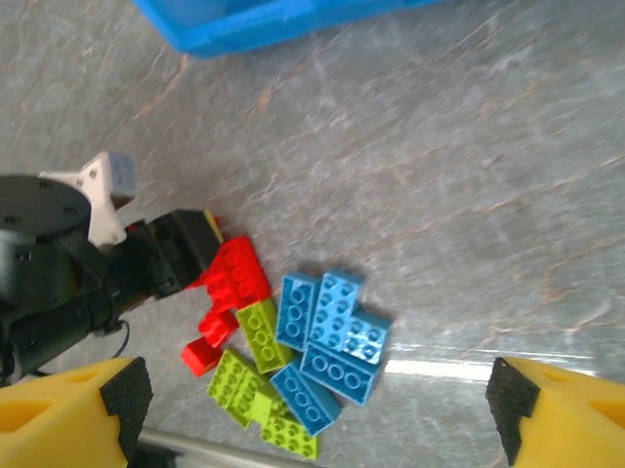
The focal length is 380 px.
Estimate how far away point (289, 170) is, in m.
0.352
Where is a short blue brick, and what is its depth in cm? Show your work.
Position in the image: (365, 336)
Opposite edges: (358, 358), (373, 315)
Apparent size = sqrt((373 - 358)^2 + (358 - 315)^2) = 46 px
Physical size ≈ 3.8 cm
Distance from the camera = focal length * physical size / apparent size = 380 * 3.8 / 46 = 31.4 cm
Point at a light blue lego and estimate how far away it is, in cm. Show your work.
Position in the image: (339, 290)
Opposite edges: (322, 344), (344, 272)
Apparent size = sqrt((344 - 322)^2 + (344 - 272)^2) = 75 px
Physical size ≈ 6.7 cm
Distance from the camera = focal length * physical size / apparent size = 380 * 6.7 / 75 = 33.9 cm
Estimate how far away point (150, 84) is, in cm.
42.5
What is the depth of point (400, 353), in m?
0.319
